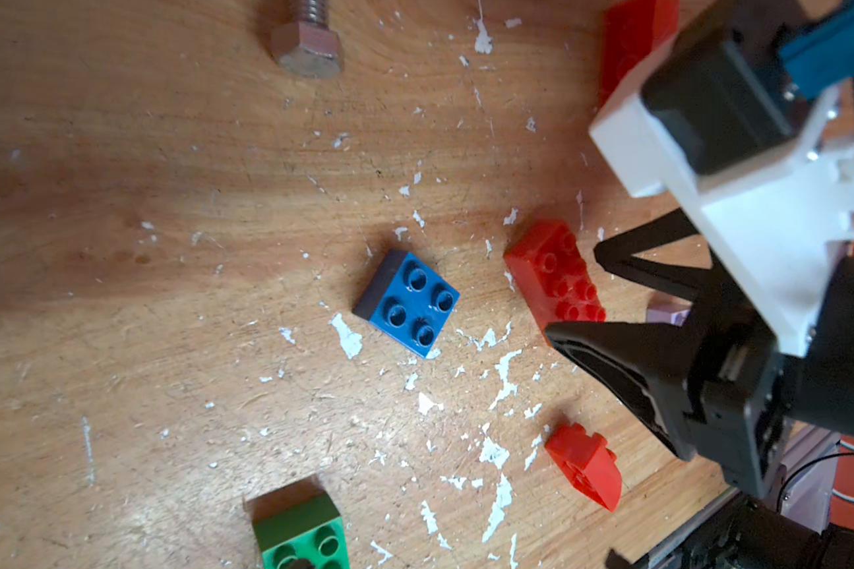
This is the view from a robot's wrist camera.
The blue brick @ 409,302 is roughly 35mm across.
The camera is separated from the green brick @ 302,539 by 175mm.
